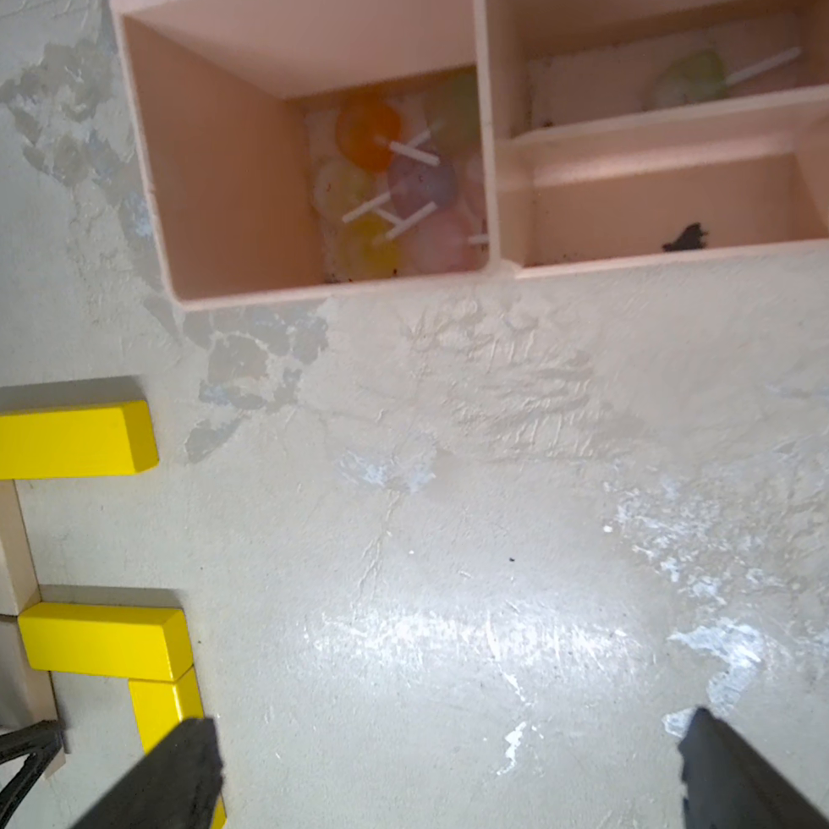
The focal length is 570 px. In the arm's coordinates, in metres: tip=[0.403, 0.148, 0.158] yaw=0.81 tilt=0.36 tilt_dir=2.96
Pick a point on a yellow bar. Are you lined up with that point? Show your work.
Yellow bar: at (72, 440)
Where the gripper would land: (524, 517)
Gap right in the picture: about -0.209 m
Gap up in the picture: about 0.022 m
Picture right, in the arm's axes = (cos(yaw), sin(yaw)) = (cos(0.81), sin(0.81)) = (0.689, 0.724)
Picture up, in the arm's axes = (-sin(yaw), cos(yaw)) = (-0.724, 0.689)
Move = gap right * picture right + gap up * picture up = -0.209 * (0.689, 0.724) + 0.022 * (-0.724, 0.689) = (-0.160, -0.136) m
New position = tip + move = (0.403, 0.148) + (-0.160, -0.136) = (0.243, 0.012) m
Length of the move = sqrt((-0.160)^2 + (-0.136)^2) = 0.210 m
Lined up (within 0.02 m)? 0.210 >= 0.02, so no
